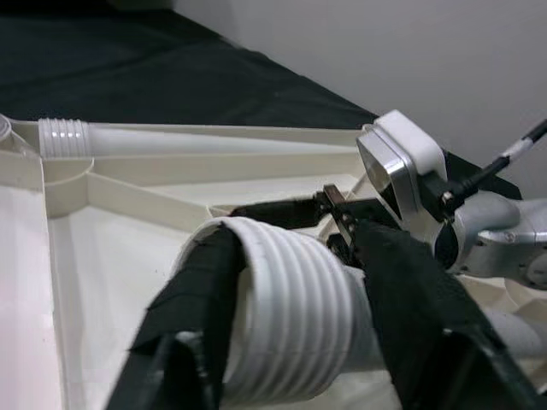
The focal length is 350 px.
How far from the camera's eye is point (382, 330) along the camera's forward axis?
3.04 inches

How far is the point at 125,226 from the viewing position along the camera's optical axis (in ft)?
0.878

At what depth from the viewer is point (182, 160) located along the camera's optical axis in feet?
1.068

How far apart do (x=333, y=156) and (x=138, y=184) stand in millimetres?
226

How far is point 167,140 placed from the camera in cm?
36.5

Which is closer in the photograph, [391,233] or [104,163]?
[391,233]

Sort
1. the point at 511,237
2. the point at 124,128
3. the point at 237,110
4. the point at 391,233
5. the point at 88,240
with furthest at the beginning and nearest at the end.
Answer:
the point at 237,110
the point at 124,128
the point at 88,240
the point at 511,237
the point at 391,233

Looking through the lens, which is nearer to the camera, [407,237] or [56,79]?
[407,237]

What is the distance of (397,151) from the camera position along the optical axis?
0.565 ft

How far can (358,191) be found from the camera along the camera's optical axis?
0.399 metres

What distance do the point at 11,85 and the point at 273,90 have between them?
358 mm

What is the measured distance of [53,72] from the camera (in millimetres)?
411

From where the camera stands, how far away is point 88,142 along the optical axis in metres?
0.302

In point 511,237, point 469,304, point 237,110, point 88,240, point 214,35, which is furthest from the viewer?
point 214,35

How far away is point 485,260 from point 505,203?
0.035 m

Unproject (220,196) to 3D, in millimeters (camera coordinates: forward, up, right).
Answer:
(324, 10, -57)

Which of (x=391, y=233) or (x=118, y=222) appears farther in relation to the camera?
(x=118, y=222)

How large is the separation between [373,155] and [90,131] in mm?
263

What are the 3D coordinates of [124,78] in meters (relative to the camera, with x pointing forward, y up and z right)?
(0.458, 0.172, -0.210)

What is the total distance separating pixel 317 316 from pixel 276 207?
5.12 inches

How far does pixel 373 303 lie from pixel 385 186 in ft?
0.370

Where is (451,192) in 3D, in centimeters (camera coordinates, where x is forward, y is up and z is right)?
(16.9, 0.7, 8.4)

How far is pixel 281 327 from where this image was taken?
0.254ft
